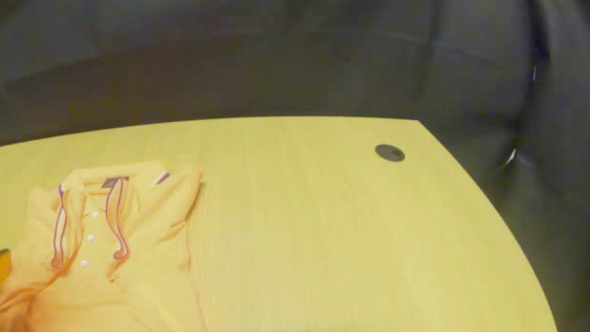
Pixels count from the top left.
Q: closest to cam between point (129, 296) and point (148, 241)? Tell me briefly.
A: Point (129, 296) sits closer.
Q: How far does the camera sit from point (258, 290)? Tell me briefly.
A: 28.0 centimetres from the camera.
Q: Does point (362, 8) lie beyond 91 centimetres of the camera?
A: no
